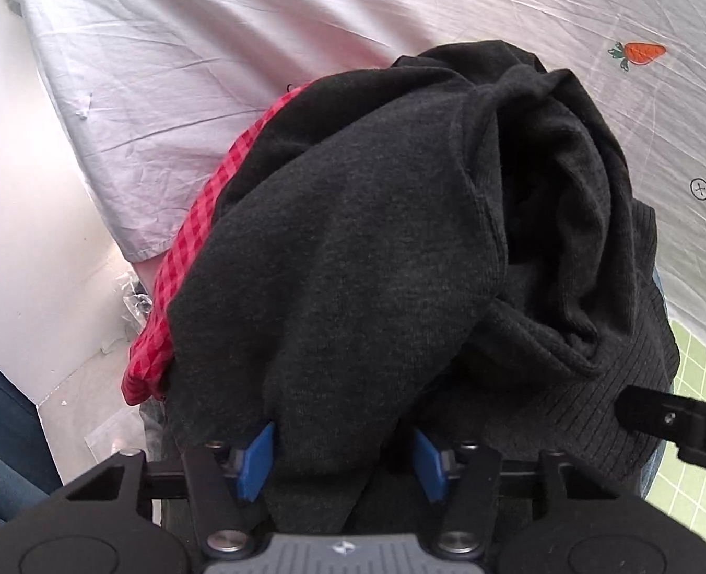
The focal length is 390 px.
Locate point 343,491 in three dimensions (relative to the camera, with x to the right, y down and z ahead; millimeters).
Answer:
(-3, 78, 141)

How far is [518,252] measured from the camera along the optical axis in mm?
142

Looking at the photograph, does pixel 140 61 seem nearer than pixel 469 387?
No

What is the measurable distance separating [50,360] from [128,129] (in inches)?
11.66

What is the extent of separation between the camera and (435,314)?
0.130m

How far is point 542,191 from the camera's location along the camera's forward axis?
13.5 cm

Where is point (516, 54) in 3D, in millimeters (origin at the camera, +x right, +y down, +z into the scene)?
(106, -156, 215)

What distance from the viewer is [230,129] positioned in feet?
1.204

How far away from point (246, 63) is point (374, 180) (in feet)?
0.946

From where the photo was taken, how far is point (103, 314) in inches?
16.43

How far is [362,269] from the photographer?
14.1cm

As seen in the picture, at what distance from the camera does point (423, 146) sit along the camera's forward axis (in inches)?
5.56

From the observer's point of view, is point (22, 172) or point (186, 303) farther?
point (22, 172)

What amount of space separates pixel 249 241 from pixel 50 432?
1.336 feet

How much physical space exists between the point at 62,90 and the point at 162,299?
208 millimetres

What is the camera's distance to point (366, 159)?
15.4 cm

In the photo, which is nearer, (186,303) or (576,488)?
(576,488)

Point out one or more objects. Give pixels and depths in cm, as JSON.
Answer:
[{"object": "red checked garment", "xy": [185, 248], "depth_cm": 25.2}, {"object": "pale pink sheet", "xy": [238, 34], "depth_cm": 31.5}]
